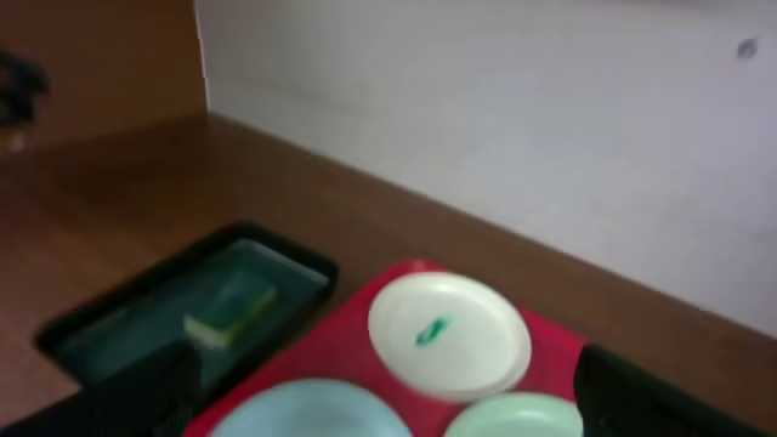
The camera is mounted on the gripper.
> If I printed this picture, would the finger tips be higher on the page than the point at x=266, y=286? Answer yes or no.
No
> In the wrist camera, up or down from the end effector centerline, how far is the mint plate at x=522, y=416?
26.3 cm down
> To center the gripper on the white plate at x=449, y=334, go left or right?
Right
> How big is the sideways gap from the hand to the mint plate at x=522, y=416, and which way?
13.2 cm to the right
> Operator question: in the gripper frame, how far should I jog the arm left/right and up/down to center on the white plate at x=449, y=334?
7.6 cm to the right and 25.4 cm down
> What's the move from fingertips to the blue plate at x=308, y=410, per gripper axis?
7.3 cm to the left, 24.9 cm down and 18.9 cm forward
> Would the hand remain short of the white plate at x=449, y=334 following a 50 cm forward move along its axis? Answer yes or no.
No
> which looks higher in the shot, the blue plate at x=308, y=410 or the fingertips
The fingertips
